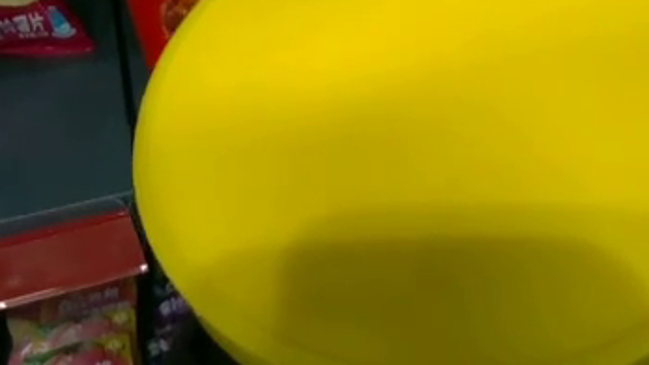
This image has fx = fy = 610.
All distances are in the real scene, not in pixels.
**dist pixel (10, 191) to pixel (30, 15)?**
~137 millimetres

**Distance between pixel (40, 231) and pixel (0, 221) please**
About 22 millimetres apart.

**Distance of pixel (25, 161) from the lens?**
Somewhere near 376 millimetres.

